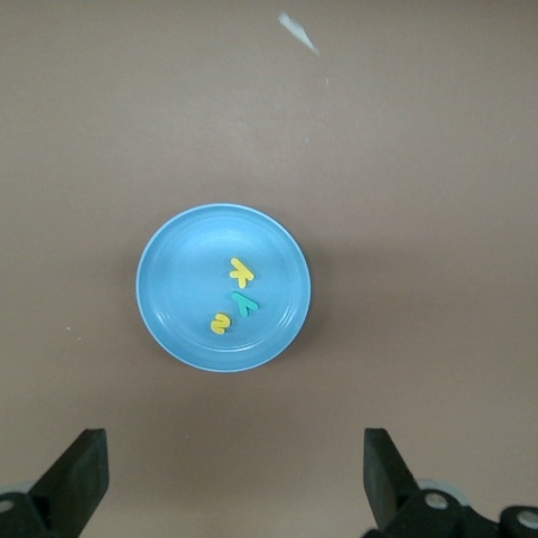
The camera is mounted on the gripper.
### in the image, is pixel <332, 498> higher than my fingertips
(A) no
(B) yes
(A)

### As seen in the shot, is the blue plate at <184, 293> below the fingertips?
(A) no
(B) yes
(A)

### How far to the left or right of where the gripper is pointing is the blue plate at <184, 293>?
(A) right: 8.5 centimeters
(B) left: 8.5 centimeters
(B)

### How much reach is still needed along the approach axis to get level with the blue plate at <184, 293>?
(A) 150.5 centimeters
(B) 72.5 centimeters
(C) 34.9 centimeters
(C)

